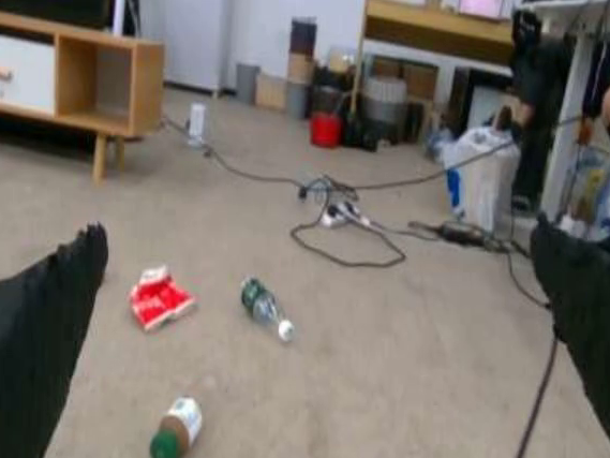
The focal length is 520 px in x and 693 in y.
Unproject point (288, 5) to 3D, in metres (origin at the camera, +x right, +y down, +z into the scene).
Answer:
(-0.149, -1.506, 4.726)

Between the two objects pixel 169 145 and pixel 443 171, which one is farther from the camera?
pixel 443 171

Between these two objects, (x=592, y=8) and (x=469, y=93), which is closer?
(x=592, y=8)

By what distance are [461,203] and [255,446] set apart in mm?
1731

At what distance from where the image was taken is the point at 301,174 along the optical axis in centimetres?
258.8

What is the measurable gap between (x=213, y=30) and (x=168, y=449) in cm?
417.4

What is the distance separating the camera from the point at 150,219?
1.650 m

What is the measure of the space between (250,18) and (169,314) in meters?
3.995

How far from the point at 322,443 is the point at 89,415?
38.1 cm

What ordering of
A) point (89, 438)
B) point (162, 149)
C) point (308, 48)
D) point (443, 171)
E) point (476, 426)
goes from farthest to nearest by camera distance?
point (308, 48)
point (443, 171)
point (162, 149)
point (476, 426)
point (89, 438)

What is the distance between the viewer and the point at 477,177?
2260 mm

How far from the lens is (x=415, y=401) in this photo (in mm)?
1030

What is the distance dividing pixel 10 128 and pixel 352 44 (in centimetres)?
317.6

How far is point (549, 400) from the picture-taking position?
3.731 feet

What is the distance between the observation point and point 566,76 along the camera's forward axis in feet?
8.666

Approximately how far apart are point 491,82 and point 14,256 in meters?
3.453

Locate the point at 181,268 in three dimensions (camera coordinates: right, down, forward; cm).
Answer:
(-32.8, 7.9, 137.0)

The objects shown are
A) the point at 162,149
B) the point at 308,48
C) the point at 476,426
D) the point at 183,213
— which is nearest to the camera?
the point at 476,426

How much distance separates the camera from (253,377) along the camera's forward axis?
100.1 centimetres

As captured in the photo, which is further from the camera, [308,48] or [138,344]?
[308,48]

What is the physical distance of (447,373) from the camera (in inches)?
45.50

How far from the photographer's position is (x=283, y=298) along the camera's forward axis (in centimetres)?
133.0

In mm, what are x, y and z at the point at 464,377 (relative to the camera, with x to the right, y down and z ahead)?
(351, 245, 1160)
